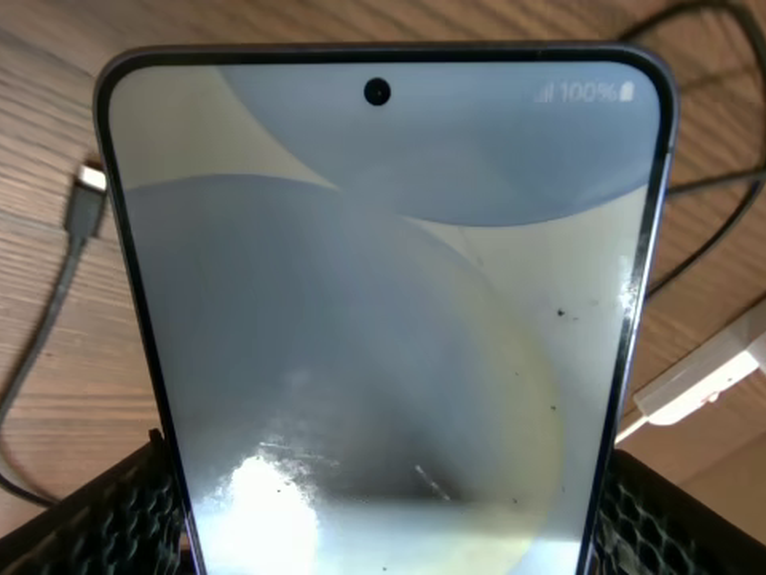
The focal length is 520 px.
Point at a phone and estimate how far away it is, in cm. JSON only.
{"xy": [388, 198], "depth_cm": 6.9}
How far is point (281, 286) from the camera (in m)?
0.075
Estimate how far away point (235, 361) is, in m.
0.080
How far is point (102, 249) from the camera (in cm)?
19.9
